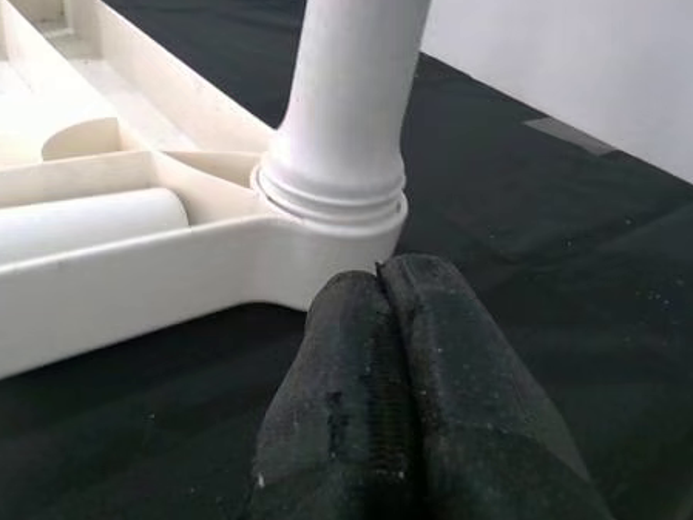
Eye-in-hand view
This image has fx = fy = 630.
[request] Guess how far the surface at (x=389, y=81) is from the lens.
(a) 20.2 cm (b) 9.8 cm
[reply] a
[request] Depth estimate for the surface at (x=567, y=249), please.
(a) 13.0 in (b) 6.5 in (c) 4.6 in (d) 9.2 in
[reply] a
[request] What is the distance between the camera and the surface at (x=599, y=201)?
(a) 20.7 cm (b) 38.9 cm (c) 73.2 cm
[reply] b
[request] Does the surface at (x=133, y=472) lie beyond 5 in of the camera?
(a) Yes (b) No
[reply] a
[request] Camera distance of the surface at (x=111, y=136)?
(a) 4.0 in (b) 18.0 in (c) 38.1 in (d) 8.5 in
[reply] d
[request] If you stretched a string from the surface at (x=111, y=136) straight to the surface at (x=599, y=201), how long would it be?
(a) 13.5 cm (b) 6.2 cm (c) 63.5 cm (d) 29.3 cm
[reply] d
